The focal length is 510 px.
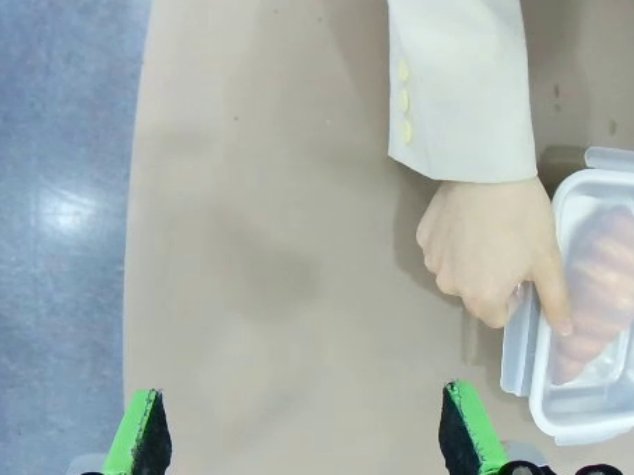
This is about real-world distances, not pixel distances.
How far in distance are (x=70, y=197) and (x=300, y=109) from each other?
1078 millimetres

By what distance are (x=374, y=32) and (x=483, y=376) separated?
279 mm

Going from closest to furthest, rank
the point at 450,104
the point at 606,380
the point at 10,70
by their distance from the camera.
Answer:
the point at 450,104
the point at 606,380
the point at 10,70

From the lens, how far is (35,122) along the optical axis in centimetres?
121.7

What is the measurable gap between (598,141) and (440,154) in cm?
17.7

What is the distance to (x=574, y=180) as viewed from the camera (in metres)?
0.314

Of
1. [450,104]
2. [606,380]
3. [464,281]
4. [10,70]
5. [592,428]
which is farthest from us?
[10,70]

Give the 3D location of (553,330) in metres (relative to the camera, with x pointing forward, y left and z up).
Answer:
(0.318, -0.162, -0.063)

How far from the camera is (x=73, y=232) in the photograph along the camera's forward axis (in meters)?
1.237

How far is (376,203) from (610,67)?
0.770 ft

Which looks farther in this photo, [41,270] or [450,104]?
[41,270]

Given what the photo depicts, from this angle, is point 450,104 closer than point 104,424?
Yes

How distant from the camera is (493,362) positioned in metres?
0.377

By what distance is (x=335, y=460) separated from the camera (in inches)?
14.99

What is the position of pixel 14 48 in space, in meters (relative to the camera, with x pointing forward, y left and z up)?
(1.202, 0.862, 0.546)

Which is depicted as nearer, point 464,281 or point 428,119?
point 428,119

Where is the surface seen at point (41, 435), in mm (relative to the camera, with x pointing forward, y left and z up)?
(1287, 833, -580)

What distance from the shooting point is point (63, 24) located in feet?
3.922

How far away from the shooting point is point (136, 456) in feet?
0.347

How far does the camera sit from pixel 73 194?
4.037ft

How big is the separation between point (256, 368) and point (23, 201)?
1166mm

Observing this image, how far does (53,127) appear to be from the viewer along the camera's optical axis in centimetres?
121.8

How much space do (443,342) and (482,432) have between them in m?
0.272
